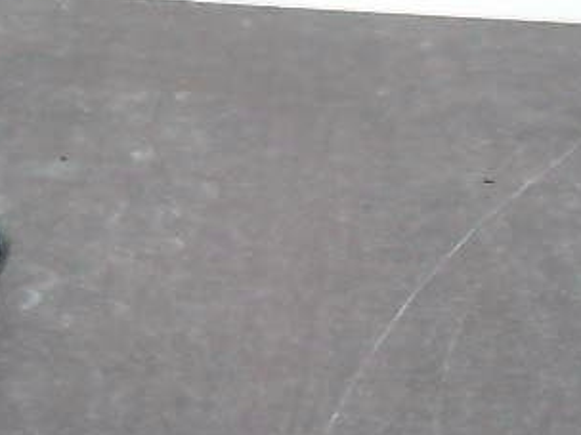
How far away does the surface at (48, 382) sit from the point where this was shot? 29.8 centimetres.
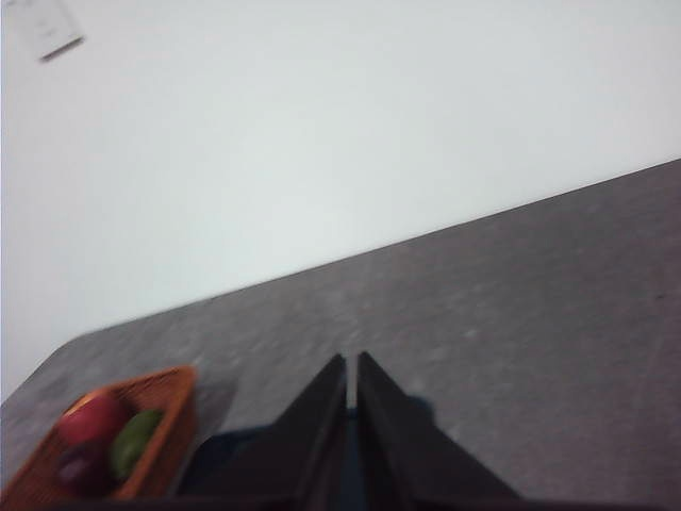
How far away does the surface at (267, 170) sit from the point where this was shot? 76.6 centimetres.
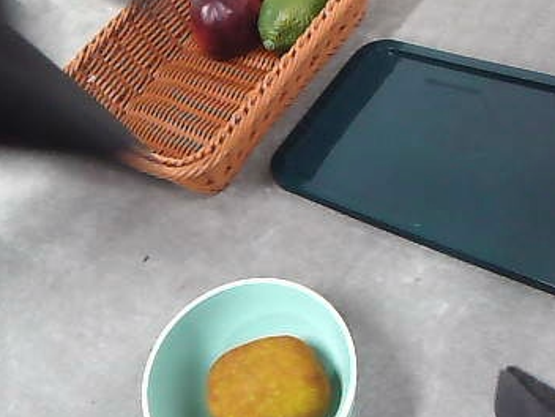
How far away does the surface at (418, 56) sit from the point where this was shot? 56.7 centimetres.
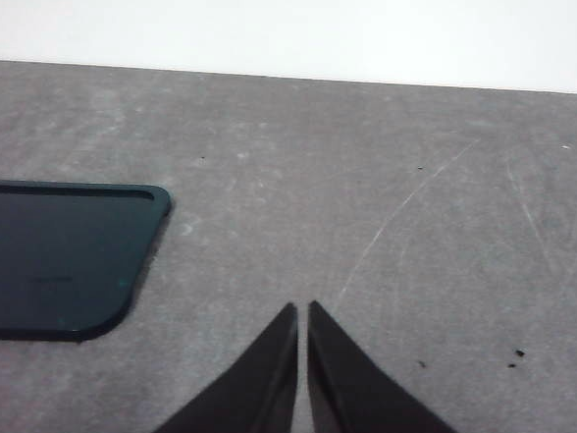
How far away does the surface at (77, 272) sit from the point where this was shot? 29.7 centimetres.
